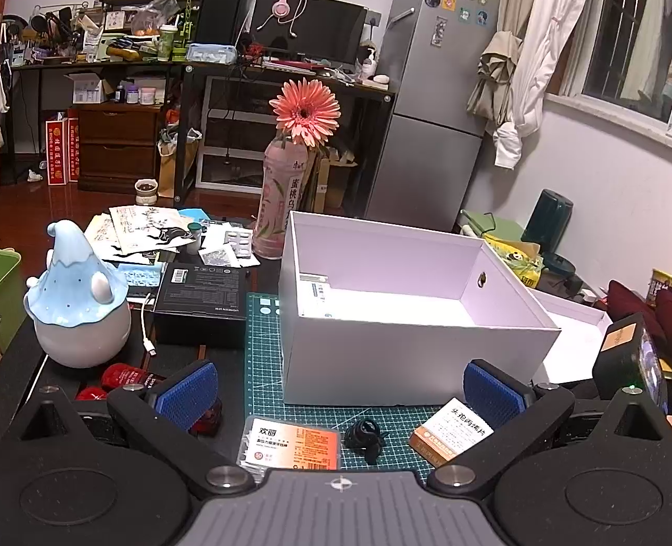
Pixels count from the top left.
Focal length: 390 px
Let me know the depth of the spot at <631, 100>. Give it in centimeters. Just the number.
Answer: 117.4
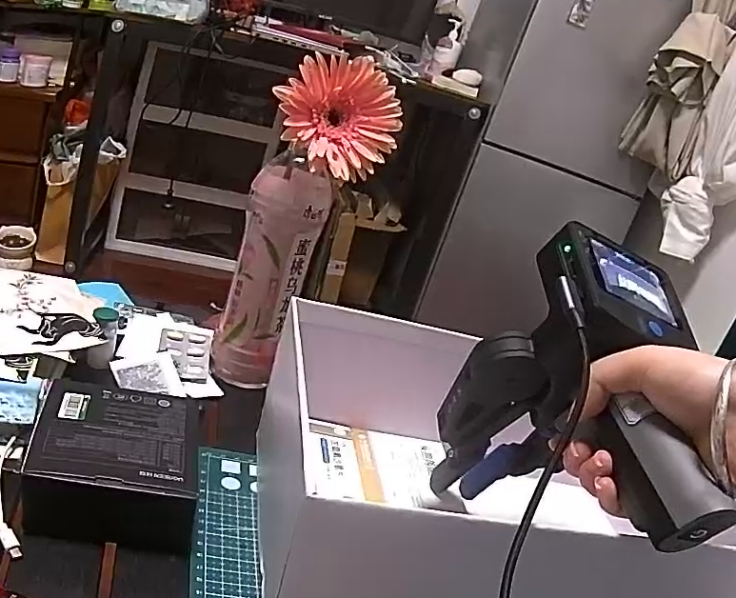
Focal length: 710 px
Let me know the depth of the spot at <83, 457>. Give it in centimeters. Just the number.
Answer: 36.6
